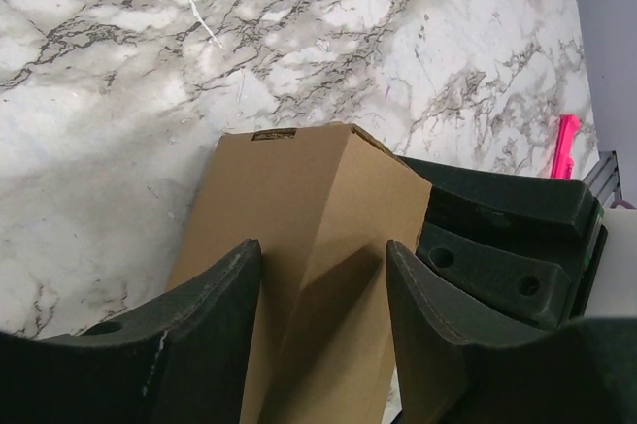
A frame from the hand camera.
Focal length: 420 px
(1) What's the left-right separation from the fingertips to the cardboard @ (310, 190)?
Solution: That's 0.4 centimeters left.
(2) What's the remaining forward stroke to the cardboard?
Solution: 1.4 centimeters or so.
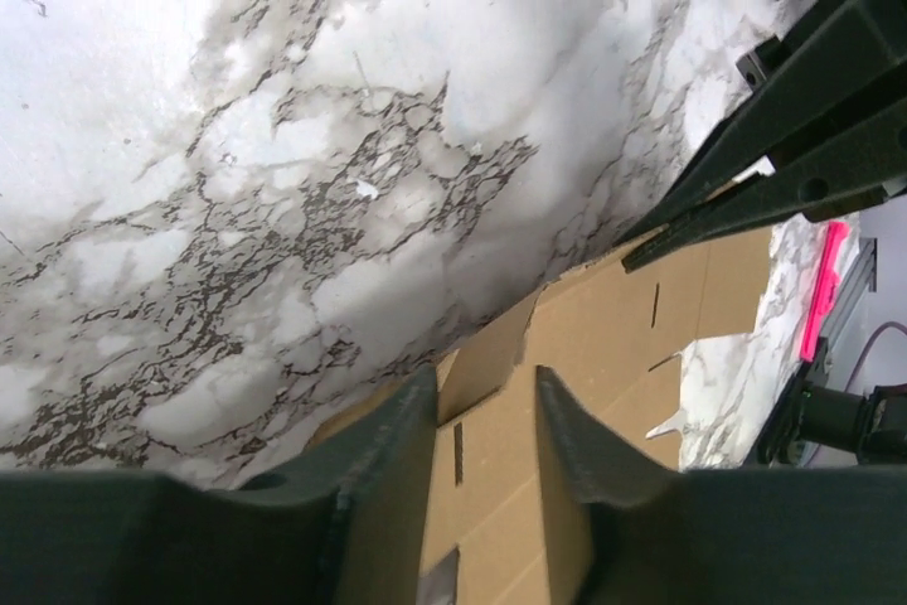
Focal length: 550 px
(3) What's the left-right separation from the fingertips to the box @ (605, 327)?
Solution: That's 5.4 centimeters right.
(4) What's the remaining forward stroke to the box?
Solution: 8.5 centimeters or so.
